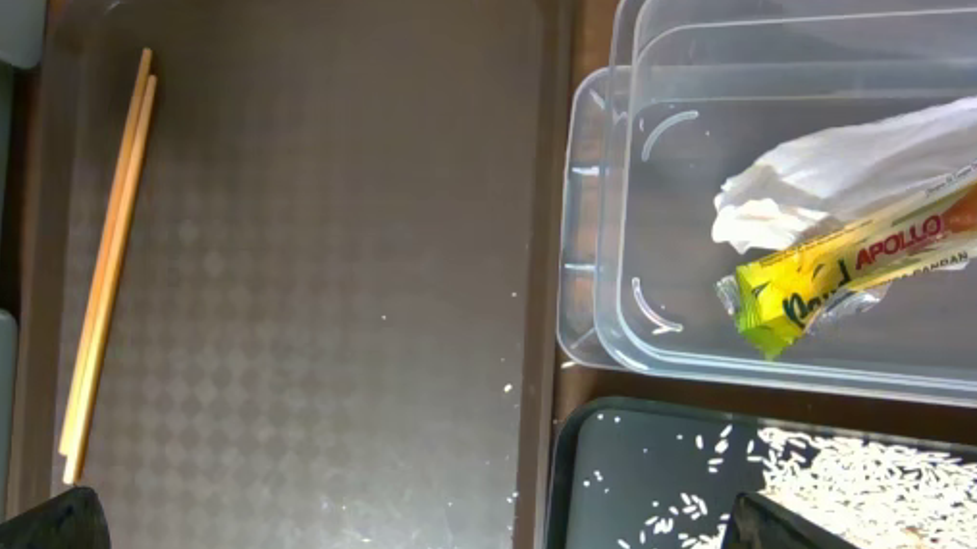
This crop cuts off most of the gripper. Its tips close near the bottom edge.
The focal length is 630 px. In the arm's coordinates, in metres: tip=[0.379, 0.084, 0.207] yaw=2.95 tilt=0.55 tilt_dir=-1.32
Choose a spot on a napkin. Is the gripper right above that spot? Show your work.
Napkin: at (839, 156)
Where the gripper would land: (520, 417)
Offset right in the picture ≈ 0.130 m
Offset up in the picture ≈ 0.112 m
Picture right, in the arm's axes = (cos(yaw), sin(yaw)) = (cos(2.95), sin(2.95)) = (-0.982, 0.190)
Picture up, in the arm's axes = (-sin(yaw), cos(yaw)) = (-0.190, -0.982)
Move = offset right * picture right + offset up * picture up = 0.130 * (-0.982, 0.190) + 0.112 * (-0.190, -0.982) = (-0.149, -0.085) m
Target = tip + move = (0.379, 0.084) + (-0.149, -0.085) = (0.230, -0.001) m
Distance to move = sqrt((-0.149)^2 + (-0.085)^2) = 0.172 m
Lined up (within 0.02 m)? 0.172 >= 0.02, so no
